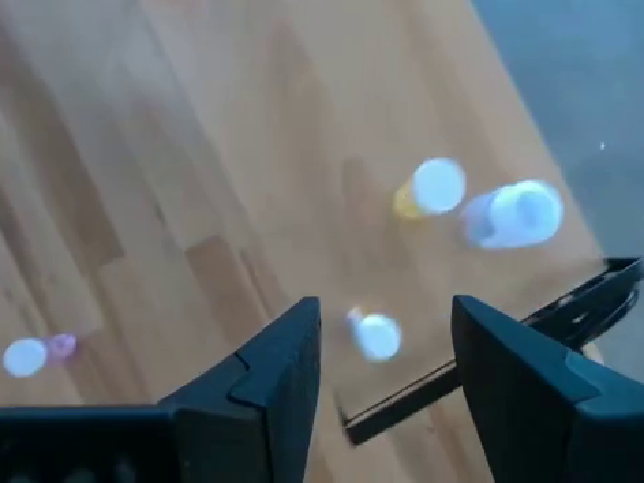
forward distance from the gripper tips along the approach axis to the white cap at <25, 355> - 18 centimetres
the narrow white bottle at <513, 216> distance from viewpoint - 23 centimetres
in-plane offset from the gripper's centerline to the white cap at <25, 355> - Left 25 centimetres, down 14 centimetres
